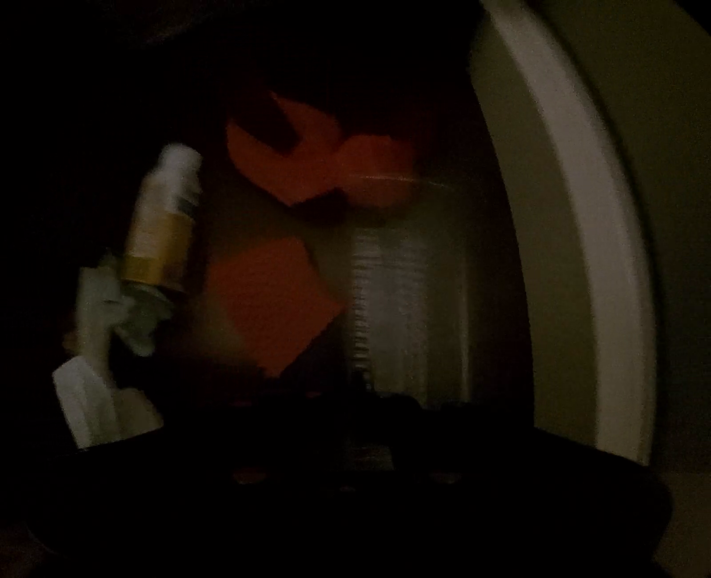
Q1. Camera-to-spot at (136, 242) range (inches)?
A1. 8.5 in

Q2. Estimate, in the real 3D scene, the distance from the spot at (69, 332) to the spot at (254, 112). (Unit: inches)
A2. 10.8 in

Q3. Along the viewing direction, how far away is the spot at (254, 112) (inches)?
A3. 9.4 in

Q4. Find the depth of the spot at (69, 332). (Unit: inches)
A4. 9.8 in

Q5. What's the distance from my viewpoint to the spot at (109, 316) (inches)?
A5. 8.9 in

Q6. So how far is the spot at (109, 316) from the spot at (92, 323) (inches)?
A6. 0.8 in

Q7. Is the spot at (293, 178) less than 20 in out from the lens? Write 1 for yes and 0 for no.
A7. 1

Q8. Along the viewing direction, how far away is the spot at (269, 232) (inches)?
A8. 8.9 in

